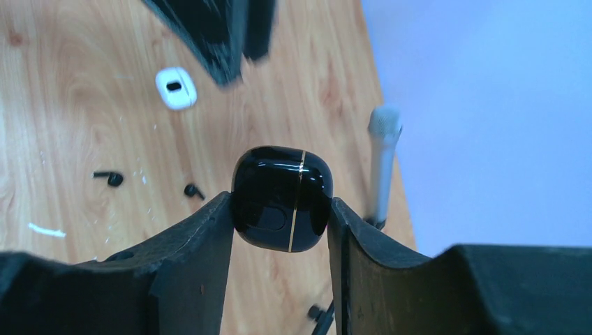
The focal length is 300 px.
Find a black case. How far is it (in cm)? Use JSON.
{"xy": [281, 183], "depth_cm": 12.2}
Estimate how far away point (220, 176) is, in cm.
42.6
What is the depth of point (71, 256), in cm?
32.1
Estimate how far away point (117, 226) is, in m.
0.348
